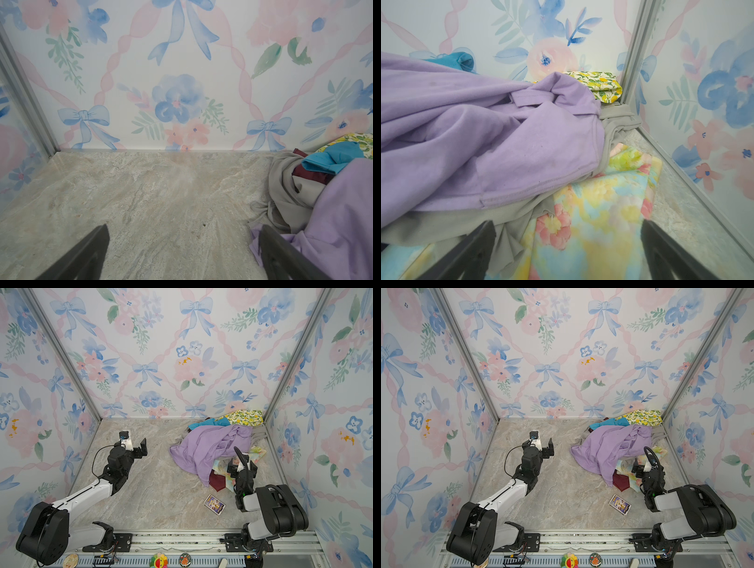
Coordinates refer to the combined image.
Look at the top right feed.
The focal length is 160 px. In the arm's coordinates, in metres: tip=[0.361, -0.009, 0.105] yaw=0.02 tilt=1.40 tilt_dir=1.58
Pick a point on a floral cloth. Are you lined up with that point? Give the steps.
Floral cloth: at (593, 218)
Where the gripper would land if lowered straight down: (560, 275)
Gap right in the picture ≈ 0.036 m
Gap up in the picture ≈ 0.051 m
Picture right, in the arm's axes = (cos(yaw), sin(yaw)) = (cos(0.02), sin(0.02)) = (1.000, 0.020)
Picture up, in the arm's axes = (-sin(yaw), cos(yaw)) = (-0.020, 1.000)
Move = gap right * picture right + gap up * picture up = 0.036 * (1.000, 0.020) + 0.051 * (-0.020, 1.000) = (0.035, 0.052) m
Target = tip + move = (0.361, -0.009) + (0.035, 0.052) = (0.396, 0.043) m
Length of the move = sqrt(0.035^2 + 0.052^2) = 0.063 m
Lined up (within 0.02 m)? 0.063 >= 0.02, so no
